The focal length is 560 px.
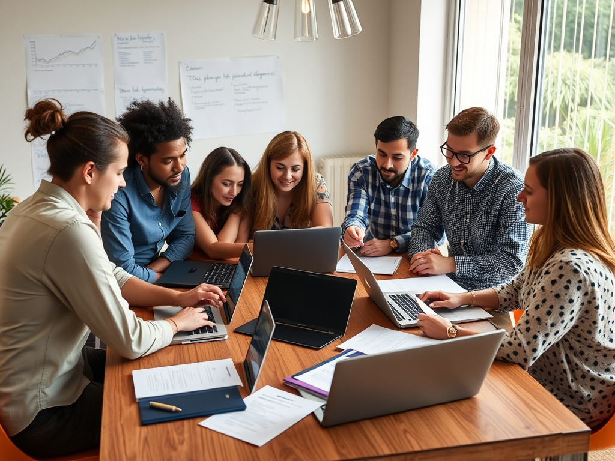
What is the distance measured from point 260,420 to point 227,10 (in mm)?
3208

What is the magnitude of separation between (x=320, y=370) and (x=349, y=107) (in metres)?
3.07

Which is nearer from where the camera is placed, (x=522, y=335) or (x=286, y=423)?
(x=286, y=423)

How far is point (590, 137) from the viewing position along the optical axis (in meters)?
2.53

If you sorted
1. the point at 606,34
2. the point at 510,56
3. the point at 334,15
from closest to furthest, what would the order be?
the point at 334,15 < the point at 606,34 < the point at 510,56

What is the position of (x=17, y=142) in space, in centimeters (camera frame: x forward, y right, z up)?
(361, -188, 57)

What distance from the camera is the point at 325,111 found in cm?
414

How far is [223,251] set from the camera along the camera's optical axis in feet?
7.72

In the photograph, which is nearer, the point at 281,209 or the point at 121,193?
the point at 121,193

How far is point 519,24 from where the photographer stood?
2.91 metres

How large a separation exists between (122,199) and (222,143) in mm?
1922

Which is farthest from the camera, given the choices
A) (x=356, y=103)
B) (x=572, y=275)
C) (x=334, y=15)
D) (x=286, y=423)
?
(x=356, y=103)

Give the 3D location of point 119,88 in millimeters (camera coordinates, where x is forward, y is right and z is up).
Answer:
(3686, -1242, 940)

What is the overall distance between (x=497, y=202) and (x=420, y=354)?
1240mm

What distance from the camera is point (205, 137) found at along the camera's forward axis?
12.8 ft

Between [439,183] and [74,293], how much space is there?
1.64m

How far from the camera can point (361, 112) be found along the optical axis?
4207mm

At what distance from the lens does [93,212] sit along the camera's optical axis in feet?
6.64

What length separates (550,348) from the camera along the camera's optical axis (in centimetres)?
158

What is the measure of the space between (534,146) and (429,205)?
783mm

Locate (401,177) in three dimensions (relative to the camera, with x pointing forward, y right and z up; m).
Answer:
(2.73, 0.46, 0.26)

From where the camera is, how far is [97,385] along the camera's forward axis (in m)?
1.58
